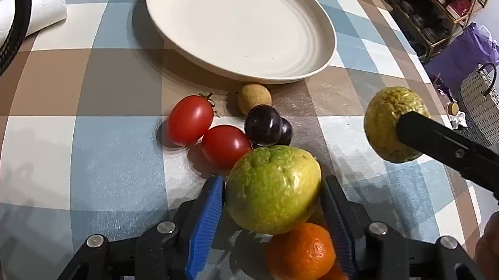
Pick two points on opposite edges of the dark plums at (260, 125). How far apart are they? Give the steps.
Real size ≈ 2.3 cm
Edge pixels: (244, 125), (281, 125)
Size in pixels = 281 - 244 = 37 px
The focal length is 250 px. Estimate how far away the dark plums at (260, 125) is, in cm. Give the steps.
Depth = focal length × real size / size in pixels = 250 × 2.3 / 37 = 15.5 cm
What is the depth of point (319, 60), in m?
0.240
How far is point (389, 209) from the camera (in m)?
0.203
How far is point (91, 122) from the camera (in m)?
0.138
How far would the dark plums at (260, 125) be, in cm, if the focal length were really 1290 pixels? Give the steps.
Depth = focal length × real size / size in pixels = 1290 × 2.3 / 37 = 80.2 cm
